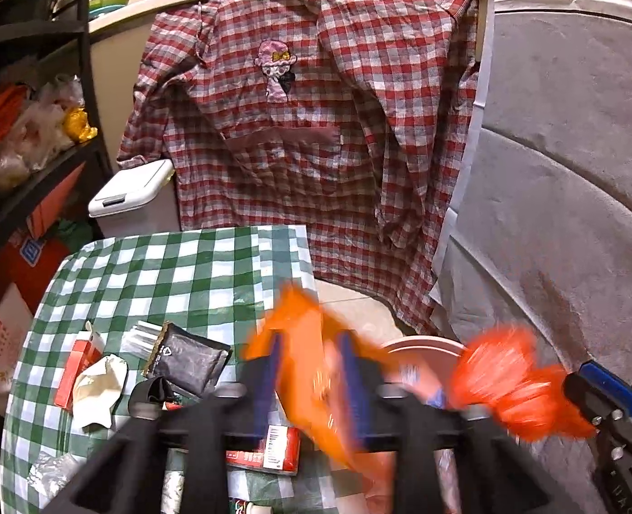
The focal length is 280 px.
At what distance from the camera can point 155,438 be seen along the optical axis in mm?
54

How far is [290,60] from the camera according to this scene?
482 mm

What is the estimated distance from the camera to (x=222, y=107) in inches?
22.89

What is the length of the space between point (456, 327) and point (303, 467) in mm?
353

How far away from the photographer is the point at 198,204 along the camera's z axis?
0.75 m

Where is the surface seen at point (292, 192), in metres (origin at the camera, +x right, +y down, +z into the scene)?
(-0.059, -0.164, 0.701)

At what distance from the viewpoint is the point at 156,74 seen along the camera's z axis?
48.5 cm

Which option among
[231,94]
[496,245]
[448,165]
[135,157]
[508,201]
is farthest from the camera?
[135,157]

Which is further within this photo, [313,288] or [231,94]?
[231,94]

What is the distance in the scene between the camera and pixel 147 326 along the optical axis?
0.29m

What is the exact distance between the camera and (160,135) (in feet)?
2.02

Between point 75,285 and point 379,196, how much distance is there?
0.60m

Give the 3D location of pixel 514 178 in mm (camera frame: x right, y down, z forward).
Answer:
(261, -105, 289)

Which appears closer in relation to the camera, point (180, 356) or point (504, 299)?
point (180, 356)

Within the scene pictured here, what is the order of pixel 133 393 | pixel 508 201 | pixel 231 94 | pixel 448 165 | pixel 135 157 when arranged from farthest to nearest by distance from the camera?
pixel 135 157 → pixel 231 94 → pixel 448 165 → pixel 508 201 → pixel 133 393

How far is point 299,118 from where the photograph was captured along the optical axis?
55.8cm

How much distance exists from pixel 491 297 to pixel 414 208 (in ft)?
0.74

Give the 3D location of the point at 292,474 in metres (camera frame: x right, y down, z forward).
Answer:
(-0.019, 0.184, 0.183)

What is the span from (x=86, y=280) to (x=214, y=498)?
481 millimetres

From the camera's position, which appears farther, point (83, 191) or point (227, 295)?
point (83, 191)

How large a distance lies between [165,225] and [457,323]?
27.97 inches

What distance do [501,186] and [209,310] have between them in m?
0.42

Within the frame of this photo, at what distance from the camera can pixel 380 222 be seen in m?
0.56
